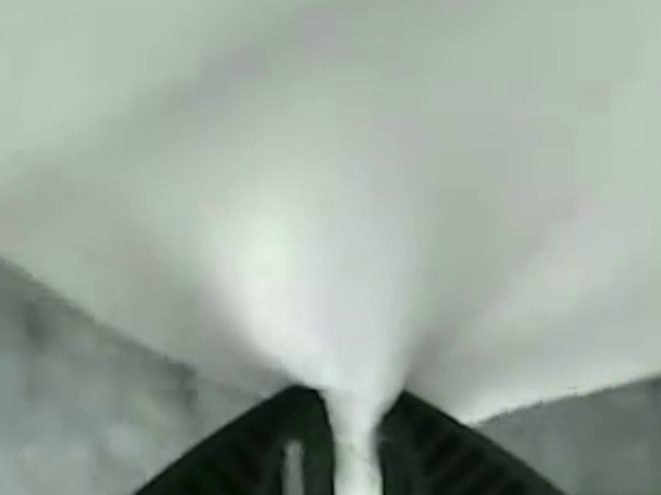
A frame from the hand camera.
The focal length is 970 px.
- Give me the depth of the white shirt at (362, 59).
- 96 mm
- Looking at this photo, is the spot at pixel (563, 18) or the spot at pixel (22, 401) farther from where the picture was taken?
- The spot at pixel (22, 401)
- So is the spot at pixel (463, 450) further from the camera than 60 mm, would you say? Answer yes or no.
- Yes
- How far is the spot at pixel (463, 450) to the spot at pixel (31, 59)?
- 62 mm
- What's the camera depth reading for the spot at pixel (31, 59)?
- 88 mm
